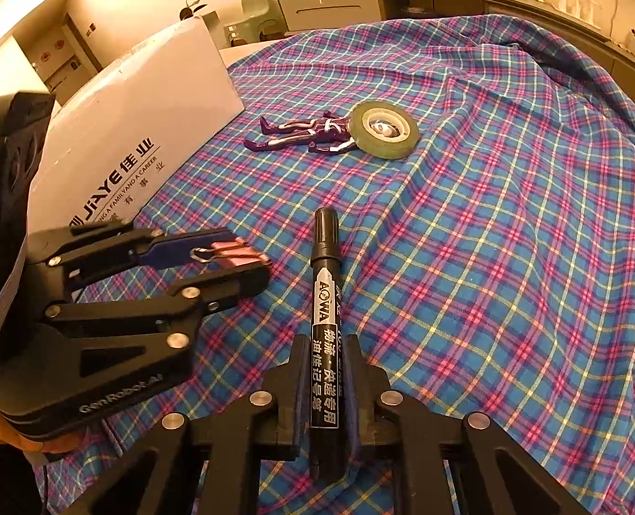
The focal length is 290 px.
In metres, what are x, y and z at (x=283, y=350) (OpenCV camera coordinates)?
(-0.017, 0.046, 0.135)

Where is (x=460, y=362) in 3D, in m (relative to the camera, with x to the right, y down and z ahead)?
(0.062, 0.046, 0.107)

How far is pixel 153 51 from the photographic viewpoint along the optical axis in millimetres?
158

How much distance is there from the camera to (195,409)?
0.129 meters

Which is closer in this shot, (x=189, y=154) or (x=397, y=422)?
(x=397, y=422)

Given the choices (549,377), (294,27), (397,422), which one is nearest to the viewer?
(397,422)

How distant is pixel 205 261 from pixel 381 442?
12.5 cm

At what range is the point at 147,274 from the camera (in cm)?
18.7

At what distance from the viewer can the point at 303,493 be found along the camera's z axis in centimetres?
9.4

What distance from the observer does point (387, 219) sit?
0.151 m

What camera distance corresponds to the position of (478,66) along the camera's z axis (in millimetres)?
204

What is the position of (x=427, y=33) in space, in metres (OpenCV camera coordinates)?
(0.128, -0.267, 0.241)

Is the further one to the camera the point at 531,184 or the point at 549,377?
the point at 531,184

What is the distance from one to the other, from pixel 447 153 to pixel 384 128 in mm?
46

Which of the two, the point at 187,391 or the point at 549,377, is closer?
the point at 549,377

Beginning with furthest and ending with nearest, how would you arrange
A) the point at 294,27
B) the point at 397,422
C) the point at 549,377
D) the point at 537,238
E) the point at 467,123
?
the point at 294,27
the point at 467,123
the point at 537,238
the point at 549,377
the point at 397,422

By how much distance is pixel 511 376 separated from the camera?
0.097 metres

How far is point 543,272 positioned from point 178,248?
193 millimetres

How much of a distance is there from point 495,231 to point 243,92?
0.314 metres

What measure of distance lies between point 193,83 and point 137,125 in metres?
0.064

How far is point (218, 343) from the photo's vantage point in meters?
0.145

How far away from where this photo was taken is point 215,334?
0.148 metres

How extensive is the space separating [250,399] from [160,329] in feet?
0.159
